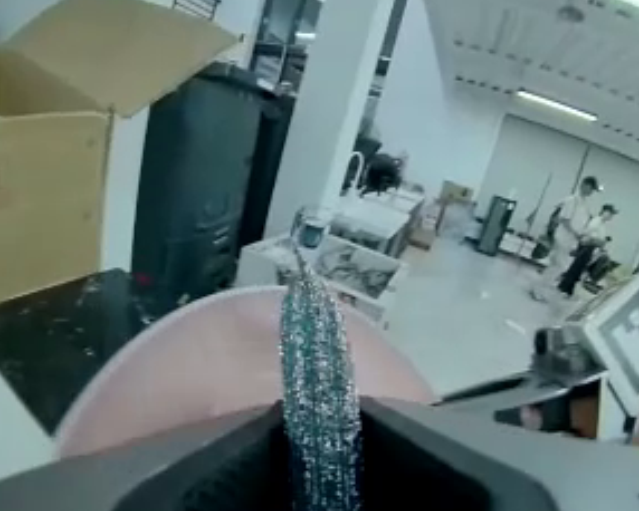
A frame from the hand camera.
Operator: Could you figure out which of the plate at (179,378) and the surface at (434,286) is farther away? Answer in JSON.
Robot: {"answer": "surface at (434,286)"}
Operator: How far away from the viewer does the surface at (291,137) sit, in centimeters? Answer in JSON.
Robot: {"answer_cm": 141.8}
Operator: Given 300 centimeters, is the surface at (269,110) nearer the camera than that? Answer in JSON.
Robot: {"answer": true}
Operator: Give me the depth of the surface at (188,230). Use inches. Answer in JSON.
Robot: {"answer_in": 43.2}
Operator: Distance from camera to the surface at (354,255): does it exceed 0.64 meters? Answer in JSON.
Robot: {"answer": true}
